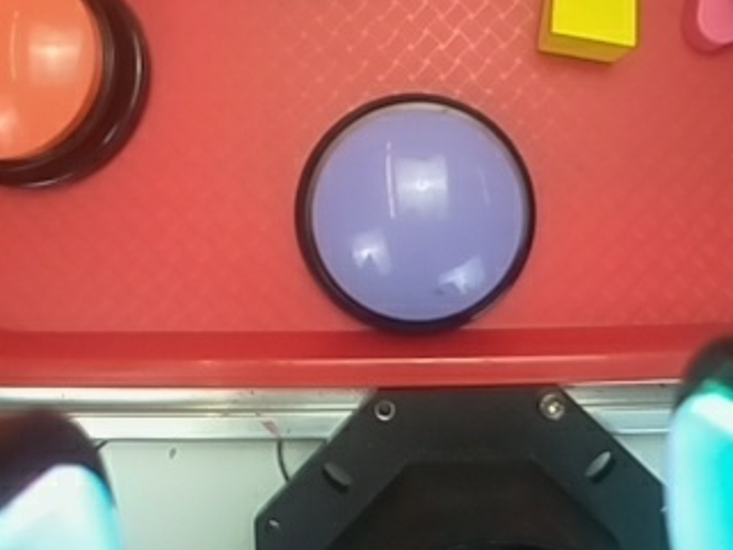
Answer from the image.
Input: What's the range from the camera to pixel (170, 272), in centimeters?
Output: I'd estimate 27.9 centimeters.
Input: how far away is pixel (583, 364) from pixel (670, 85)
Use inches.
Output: I get 4.3 inches.
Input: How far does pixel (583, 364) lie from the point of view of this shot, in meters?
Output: The camera is 0.268 meters from pixel (583, 364).
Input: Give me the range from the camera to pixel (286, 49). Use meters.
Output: It's 0.273 meters away.
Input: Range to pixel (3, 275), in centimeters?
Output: Depth: 28.0 centimeters.
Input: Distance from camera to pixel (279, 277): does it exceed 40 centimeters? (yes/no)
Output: No.
